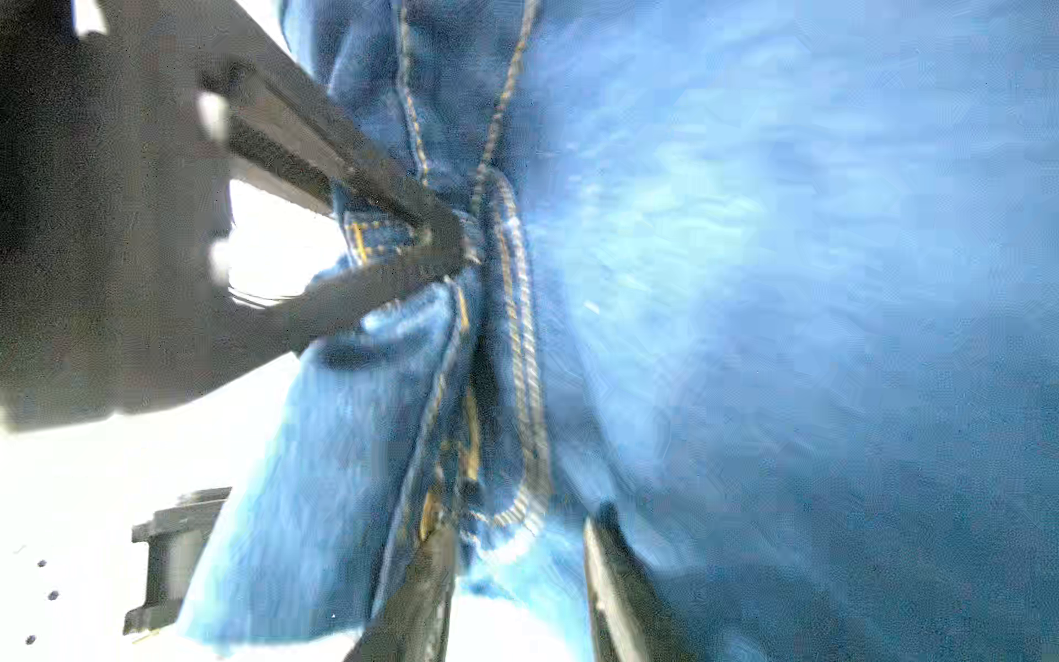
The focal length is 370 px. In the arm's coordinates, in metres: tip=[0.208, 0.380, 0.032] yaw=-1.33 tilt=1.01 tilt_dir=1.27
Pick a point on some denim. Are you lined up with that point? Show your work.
Denim: pixel (755, 189)
Spot straight below the gripper: (550, 529)
Gap right in the picture ≈ 0.051 m
Gap up in the picture ≈ 0.072 m
Picture right, in the arm's axes = (cos(yaw), sin(yaw)) = (cos(-1.33), sin(-1.33)) = (0.238, -0.971)
Picture up, in the arm's axes = (-sin(yaw), cos(yaw)) = (0.971, 0.238)
Move = gap right × picture right + gap up × picture up = 0.051 × (0.238, -0.971) + 0.072 × (0.971, 0.238) = (0.082, -0.032) m
New position = tip + move = (0.208, 0.380) + (0.082, -0.032) = (0.290, 0.348) m
Distance to move = √(0.082² + (-0.032)²) = 0.088 m
Lined up (within 0.02 m)? 0.088 ≥ 0.02, so no
